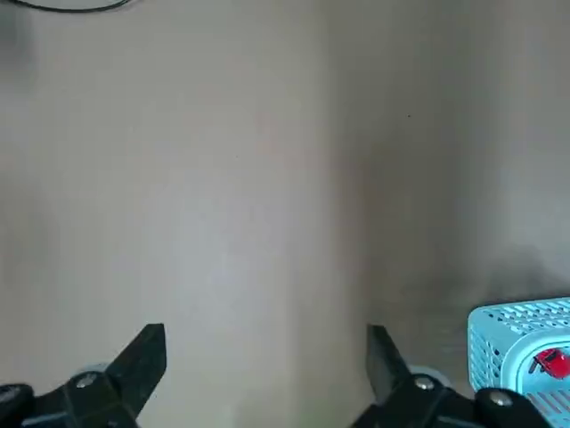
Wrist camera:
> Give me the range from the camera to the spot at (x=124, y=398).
109 millimetres
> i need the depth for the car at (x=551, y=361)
603 millimetres
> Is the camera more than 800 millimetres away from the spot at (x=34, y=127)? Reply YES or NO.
NO
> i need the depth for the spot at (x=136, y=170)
593 millimetres
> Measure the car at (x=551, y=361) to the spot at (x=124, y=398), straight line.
742 millimetres
